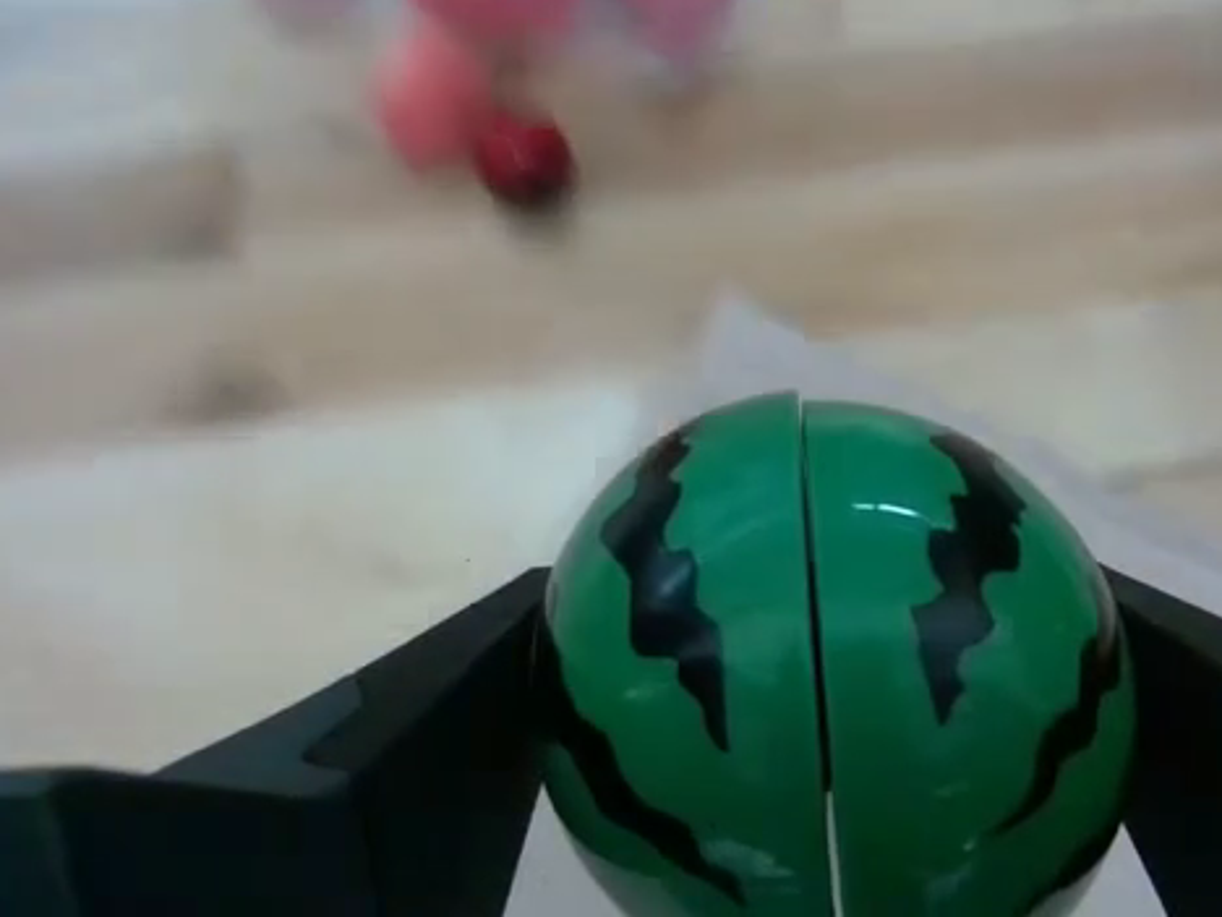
Query: A curtain drawn sideways across the camera's view hides the red berry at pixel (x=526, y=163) sooner than the ball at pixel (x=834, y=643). Was it drawn from the right or left?
Result: left
Query: Splitting the picture with one vertical line so the red berry and the ball land on different sides, which side gets the red berry: right or left?
Result: left
Query: Trimming the image upward from its lower edge, which of the red berry or the ball is the first to be trimmed off?
Result: the ball
Query: If the items were listed from top to bottom as they appear in the image, would the ball come after the red berry?
Result: yes
